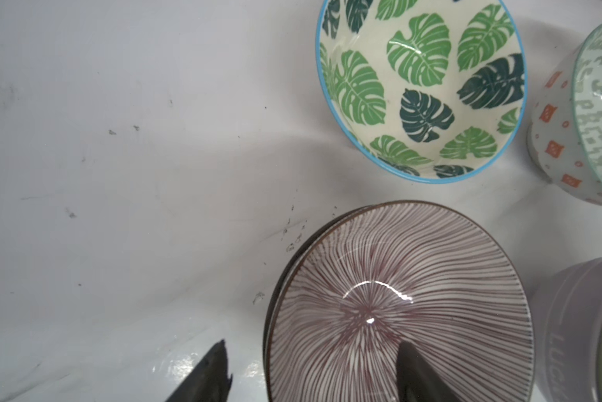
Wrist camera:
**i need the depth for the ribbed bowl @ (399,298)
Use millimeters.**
150 millimeters

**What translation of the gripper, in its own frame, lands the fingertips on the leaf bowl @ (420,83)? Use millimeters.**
right 79 millimeters, up 79 millimeters, forward 143 millimeters

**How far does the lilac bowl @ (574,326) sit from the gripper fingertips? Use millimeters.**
151 millimeters

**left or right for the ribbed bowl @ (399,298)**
right

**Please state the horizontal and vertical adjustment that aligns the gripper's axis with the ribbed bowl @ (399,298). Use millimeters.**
right 51 millimeters, down 22 millimeters

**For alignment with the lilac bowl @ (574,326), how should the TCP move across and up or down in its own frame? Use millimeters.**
right 143 millimeters, down 29 millimeters

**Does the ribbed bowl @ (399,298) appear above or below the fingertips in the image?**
above

